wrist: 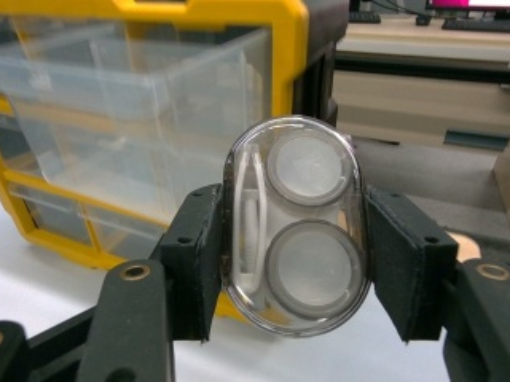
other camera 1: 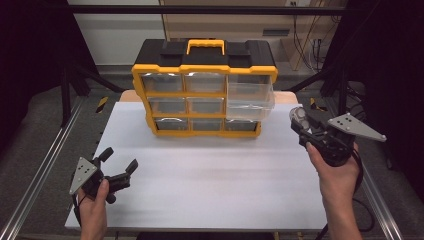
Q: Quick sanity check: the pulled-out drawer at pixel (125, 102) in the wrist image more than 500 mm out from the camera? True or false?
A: false
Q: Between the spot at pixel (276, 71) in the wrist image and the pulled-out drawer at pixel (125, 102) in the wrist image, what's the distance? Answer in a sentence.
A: That's roughly 109 mm.
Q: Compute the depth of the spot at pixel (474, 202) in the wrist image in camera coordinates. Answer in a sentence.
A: It's about 1573 mm away.
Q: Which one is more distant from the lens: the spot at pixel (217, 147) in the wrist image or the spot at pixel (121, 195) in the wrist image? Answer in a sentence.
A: The spot at pixel (121, 195) in the wrist image is further away.
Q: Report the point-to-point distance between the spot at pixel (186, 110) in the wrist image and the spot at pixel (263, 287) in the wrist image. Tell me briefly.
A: 183 mm or so.
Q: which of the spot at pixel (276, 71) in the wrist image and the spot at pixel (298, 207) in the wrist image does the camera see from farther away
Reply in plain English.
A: Looks like the spot at pixel (276, 71) in the wrist image.
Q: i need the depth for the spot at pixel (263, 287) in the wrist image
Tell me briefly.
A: Somewhere near 87 mm.
